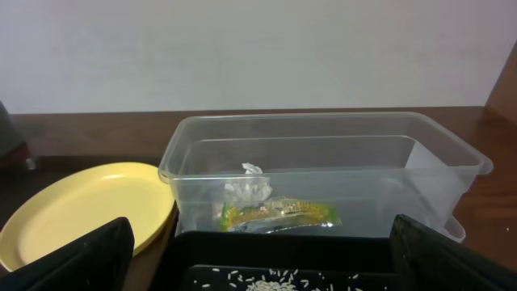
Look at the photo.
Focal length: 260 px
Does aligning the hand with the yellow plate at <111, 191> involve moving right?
No.
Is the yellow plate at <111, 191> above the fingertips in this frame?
Yes.
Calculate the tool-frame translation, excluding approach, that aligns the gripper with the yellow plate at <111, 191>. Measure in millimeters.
Move the gripper 205 mm left and 141 mm down.
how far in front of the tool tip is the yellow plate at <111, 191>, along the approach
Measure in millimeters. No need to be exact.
Something like 233 mm.
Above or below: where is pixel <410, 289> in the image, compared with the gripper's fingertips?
Pixel <410, 289> appears below the gripper's fingertips in the image.
